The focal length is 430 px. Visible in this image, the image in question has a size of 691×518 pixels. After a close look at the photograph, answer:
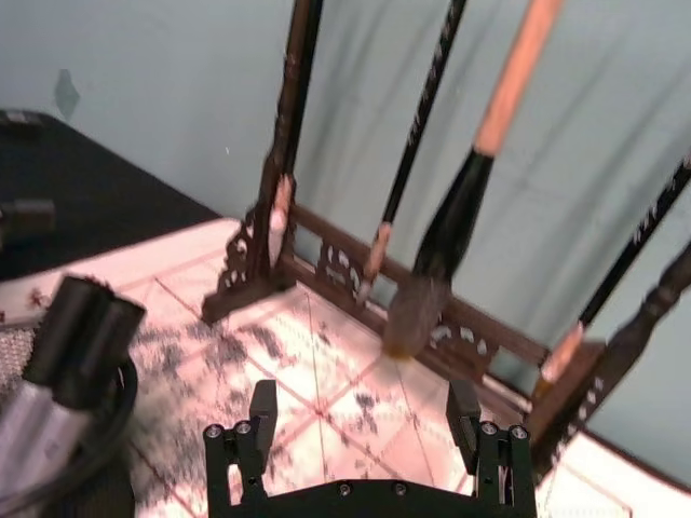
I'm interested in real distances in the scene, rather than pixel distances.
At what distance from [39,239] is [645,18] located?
0.516 m

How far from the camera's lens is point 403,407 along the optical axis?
0.336 m

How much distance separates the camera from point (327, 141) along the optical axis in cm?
40.9

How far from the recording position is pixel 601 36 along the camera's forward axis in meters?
0.273

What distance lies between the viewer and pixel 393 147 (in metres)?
0.372

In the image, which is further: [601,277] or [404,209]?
[404,209]

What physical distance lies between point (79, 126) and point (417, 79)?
564mm

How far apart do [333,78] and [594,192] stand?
0.239 metres

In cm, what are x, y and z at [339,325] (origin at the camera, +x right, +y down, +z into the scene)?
(-0.3, 6.3, 40.6)

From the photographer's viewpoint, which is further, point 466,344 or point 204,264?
point 204,264

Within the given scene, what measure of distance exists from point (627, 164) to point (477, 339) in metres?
0.156

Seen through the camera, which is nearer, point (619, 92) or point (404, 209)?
point (619, 92)

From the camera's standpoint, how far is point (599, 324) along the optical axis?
0.317 m

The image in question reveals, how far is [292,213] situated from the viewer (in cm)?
32.8

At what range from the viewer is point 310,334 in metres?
0.385

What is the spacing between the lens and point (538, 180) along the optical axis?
317 millimetres

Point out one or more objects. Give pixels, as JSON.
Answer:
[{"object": "markers", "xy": [81, 334]}]

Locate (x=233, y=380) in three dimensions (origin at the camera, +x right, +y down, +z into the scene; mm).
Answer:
(-82, 92, 320)
